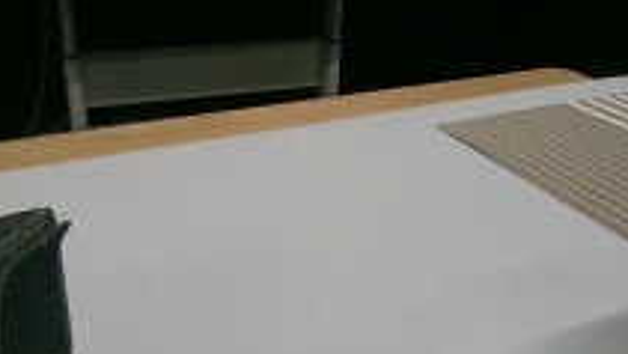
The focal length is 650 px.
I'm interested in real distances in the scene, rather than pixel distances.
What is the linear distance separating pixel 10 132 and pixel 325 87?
2.895 ft

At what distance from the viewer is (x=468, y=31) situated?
1681mm

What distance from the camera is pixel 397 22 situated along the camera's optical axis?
1.97 metres

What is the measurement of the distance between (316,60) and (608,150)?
1508 millimetres

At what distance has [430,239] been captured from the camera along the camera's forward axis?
1.226ft

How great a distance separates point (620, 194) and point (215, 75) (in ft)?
4.95

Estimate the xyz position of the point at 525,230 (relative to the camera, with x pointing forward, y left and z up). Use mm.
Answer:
(386, -127, -32)

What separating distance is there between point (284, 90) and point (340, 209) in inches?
62.26

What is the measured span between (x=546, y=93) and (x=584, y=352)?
0.38 m

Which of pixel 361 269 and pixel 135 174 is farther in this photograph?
pixel 135 174

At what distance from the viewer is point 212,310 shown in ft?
0.99

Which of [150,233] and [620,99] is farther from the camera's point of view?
[620,99]

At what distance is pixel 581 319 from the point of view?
0.31 metres

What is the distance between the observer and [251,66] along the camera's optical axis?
1872 millimetres

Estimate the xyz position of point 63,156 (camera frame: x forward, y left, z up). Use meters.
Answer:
(0.466, 0.179, 0.015)

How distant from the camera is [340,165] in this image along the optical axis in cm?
45.5

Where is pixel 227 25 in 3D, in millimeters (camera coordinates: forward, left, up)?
(1800, 237, 416)

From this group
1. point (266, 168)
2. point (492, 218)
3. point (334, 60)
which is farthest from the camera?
point (334, 60)

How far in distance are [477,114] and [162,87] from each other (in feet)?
4.42

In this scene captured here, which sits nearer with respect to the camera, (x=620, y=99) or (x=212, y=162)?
(x=212, y=162)

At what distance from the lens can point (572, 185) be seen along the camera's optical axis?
0.44 meters

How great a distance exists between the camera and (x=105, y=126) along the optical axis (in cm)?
175.0

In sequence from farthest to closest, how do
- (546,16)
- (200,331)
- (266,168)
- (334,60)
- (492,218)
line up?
(334,60), (546,16), (266,168), (492,218), (200,331)
